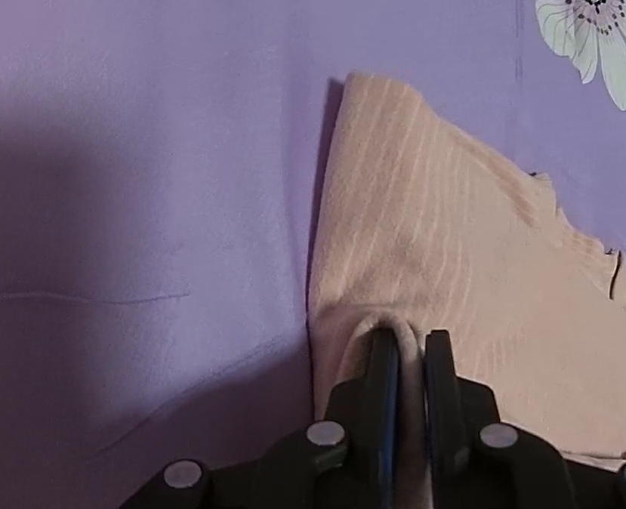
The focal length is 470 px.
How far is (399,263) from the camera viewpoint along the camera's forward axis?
137mm

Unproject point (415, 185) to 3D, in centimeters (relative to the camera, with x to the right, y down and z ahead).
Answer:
(3.2, -2.2, 14.2)

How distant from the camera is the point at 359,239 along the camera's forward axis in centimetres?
13.6

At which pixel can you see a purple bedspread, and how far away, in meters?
[78,75], 0.101 meters

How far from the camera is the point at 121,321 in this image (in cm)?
10.2

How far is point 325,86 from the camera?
0.15 meters

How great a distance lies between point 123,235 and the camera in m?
0.10

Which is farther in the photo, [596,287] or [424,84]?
[596,287]

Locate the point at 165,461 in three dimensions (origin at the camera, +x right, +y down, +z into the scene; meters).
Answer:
(-0.038, 0.049, 0.100)

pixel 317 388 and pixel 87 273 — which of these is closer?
pixel 87 273

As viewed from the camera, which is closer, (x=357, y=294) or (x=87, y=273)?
(x=87, y=273)

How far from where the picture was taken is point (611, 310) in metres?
0.24

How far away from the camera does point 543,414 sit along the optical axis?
0.588ft

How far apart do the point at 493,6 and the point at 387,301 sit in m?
0.22

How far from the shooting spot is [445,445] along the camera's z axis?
0.08m

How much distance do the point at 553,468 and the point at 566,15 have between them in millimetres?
373

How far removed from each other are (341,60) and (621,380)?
255 millimetres

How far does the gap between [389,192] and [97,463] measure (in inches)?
4.37

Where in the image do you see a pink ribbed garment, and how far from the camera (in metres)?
(455, 218), 0.155 metres
